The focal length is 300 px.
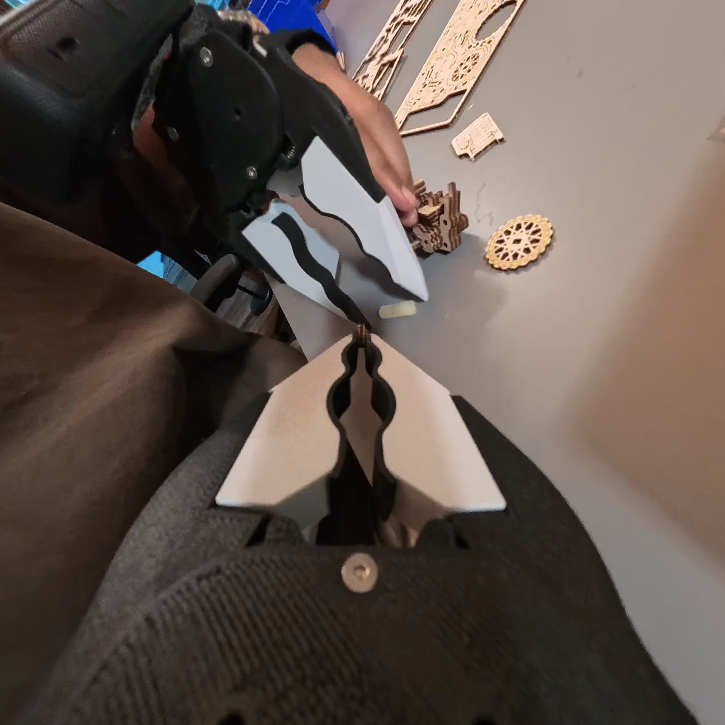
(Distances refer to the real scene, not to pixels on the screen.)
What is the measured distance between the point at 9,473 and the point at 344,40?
711mm

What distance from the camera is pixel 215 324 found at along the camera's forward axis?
0.895 feet

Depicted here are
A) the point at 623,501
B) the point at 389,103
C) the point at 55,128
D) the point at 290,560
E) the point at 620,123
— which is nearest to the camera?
the point at 290,560

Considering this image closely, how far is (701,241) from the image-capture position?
0.387 feet

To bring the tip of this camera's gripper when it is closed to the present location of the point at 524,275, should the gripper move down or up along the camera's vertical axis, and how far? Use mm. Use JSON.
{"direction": "up", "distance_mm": 32}

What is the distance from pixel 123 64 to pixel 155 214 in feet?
0.799

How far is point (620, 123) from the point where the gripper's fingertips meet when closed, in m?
0.170

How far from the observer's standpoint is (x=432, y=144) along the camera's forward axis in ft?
0.832

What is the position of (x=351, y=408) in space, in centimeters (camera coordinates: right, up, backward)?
(-0.8, -3.2, -21.2)

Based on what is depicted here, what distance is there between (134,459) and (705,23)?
0.365 metres

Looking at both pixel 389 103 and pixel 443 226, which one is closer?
pixel 443 226

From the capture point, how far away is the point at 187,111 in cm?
14.3

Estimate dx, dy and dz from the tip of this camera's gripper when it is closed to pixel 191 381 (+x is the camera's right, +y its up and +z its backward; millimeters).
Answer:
(-138, -30, -93)

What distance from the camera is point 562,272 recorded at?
0.149 meters

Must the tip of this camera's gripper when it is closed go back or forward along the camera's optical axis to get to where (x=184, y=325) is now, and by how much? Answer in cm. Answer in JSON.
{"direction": "forward", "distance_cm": 8.4}

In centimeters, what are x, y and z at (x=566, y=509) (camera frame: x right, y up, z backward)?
(4.3, -3.1, -6.4)

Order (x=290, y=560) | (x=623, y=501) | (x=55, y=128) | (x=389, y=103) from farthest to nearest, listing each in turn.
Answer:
(x=389, y=103), (x=623, y=501), (x=55, y=128), (x=290, y=560)

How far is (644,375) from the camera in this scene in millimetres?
116

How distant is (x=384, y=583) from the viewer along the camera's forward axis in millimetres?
49

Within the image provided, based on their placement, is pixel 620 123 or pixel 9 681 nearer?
pixel 9 681

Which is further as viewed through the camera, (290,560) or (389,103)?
(389,103)

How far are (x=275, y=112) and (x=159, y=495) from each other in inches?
6.09

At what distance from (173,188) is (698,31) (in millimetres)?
355

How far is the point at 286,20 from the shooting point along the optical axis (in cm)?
45.2

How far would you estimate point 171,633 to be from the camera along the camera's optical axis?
1.70 inches

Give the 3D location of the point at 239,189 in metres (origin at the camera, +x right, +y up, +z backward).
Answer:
(-0.065, 0.092, -0.161)

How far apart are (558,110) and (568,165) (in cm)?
4.8
